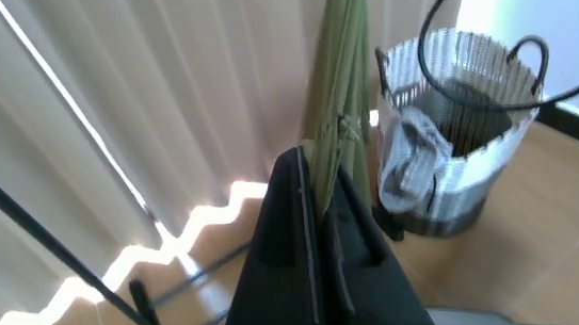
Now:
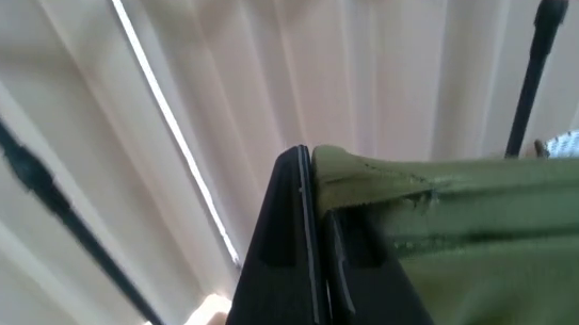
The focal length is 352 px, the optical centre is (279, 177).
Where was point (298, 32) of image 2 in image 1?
out of view
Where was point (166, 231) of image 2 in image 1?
[64, 183]
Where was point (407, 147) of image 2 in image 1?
[282, 72]
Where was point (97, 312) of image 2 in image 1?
[5, 285]
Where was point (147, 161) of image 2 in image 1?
[26, 109]
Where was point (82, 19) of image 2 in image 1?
out of view
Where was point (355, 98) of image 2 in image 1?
[225, 28]
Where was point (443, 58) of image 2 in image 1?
out of view
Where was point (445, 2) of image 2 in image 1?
out of view
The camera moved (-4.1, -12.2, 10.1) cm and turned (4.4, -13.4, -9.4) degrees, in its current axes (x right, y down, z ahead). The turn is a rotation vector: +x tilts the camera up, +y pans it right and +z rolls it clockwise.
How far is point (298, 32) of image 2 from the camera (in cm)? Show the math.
Match in image 1: out of view, so can't triangulate
Estimated depth ≈ 68.0 cm
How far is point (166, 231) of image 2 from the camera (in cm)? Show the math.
Match in image 1: (64, 183)
Lens distortion: small
With the camera's turn undone = (64, 183) rotated by (-4.4, 13.4, 9.4) degrees = (164, 183)
Parallax in y = 183 - 231 = -48 px
Pixels from centre = 183 - 177 = 6 px
Depth = (focal length · move down - pixels from centre · move ahead) / parallax = (352 · (-12.2) - 6 · 10.1) / (-48) = (-4294.4 - 60.6) / (-48) = -4355 / (-48) = 90.7 cm
